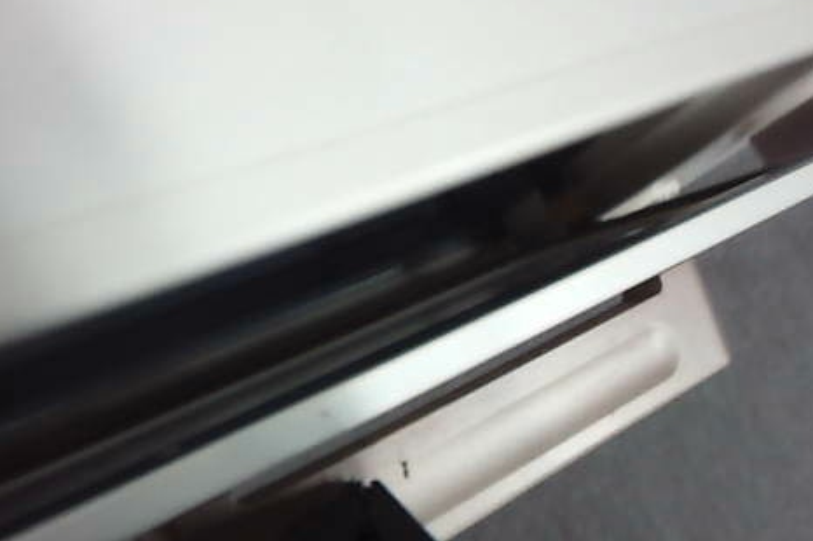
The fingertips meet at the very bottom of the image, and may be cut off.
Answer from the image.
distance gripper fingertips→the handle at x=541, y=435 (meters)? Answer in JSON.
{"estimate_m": 0.044}

